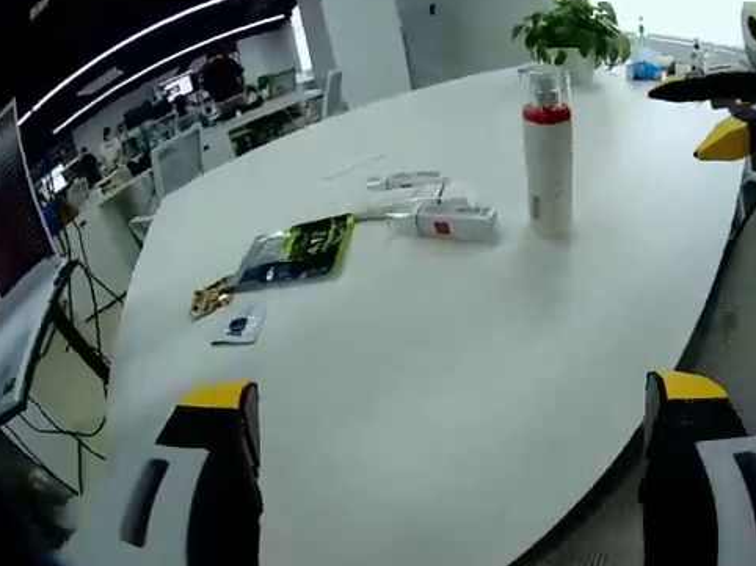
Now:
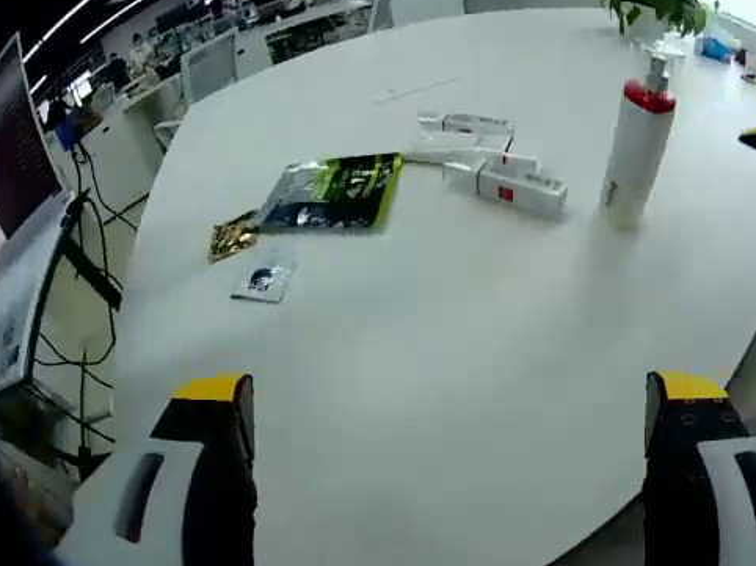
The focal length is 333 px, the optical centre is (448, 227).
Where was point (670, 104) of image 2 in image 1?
[565, 113]
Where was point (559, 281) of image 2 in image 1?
[498, 290]
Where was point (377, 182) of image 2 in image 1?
[333, 239]
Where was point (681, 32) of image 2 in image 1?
[609, 64]
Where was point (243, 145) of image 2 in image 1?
[216, 224]
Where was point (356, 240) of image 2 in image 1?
[318, 286]
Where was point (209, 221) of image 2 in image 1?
[190, 289]
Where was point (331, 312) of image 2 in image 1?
[299, 345]
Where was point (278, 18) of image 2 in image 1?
[238, 113]
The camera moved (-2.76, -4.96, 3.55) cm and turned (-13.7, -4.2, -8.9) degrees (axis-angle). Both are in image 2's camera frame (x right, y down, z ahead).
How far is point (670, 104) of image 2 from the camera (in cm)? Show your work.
Same point in image 1: (565, 113)
Lens distortion: too large to triangulate
Depth by eye ≈ 20.0 cm
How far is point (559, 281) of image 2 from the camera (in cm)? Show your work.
Same point in image 1: (498, 290)
Lens distortion: small
Without the rotation = (498, 290) rotated by (13.7, 4.2, 8.9) degrees = (518, 219)
Disparity in y = 219 − 281 = -62 px
Pixels from centre = 219 − 227 = -8 px
Depth = (focal length × move down − pixels from centre × move ahead) / disparity = (333 × (-4.96) − (-8) × 3.55) / (-62) = (-1651.68 − (-28.4)) / (-62) = -1623.28 / (-62) = 26.2 cm
